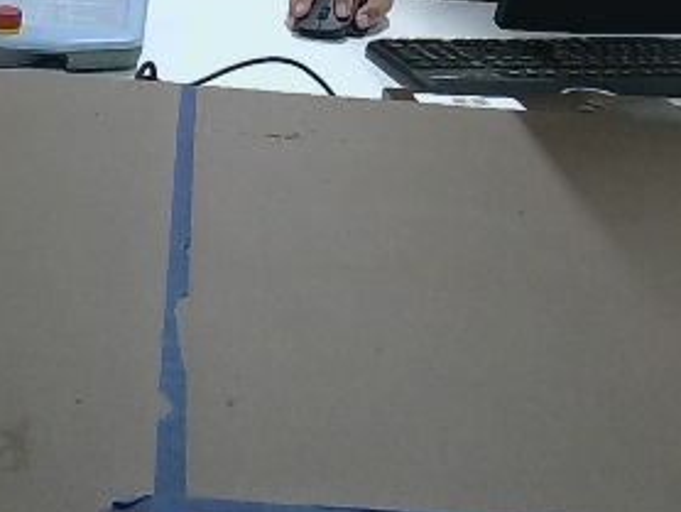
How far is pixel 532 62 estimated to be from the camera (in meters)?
1.141

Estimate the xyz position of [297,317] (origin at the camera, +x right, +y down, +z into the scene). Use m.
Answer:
(-0.018, 0.025, 0.472)

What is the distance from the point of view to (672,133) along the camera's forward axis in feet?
2.440

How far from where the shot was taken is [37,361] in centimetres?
41.6

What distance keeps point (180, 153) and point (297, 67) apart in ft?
1.652

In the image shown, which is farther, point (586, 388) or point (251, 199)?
point (251, 199)

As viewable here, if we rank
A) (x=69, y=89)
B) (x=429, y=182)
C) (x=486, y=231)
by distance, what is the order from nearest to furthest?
(x=486, y=231) < (x=429, y=182) < (x=69, y=89)

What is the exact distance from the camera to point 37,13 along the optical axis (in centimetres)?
105.1

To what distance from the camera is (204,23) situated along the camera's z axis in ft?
3.935

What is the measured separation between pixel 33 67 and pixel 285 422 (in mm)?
675

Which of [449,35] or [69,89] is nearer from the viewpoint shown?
[69,89]

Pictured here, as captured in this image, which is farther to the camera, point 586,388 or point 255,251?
point 255,251

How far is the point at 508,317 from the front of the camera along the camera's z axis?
498 millimetres

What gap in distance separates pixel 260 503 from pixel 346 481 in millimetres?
32

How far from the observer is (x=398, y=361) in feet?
1.493

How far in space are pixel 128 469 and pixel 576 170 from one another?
1.236 feet

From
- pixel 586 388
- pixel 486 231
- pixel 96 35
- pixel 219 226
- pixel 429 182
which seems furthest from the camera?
pixel 96 35

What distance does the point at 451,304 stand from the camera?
19.78 inches

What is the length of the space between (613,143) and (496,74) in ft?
1.301

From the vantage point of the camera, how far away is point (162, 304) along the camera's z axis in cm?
46.6

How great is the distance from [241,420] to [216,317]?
69mm

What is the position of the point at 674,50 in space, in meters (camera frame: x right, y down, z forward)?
(0.348, -0.218, 1.241)

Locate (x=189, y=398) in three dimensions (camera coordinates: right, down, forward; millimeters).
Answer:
(-54, 51, 411)
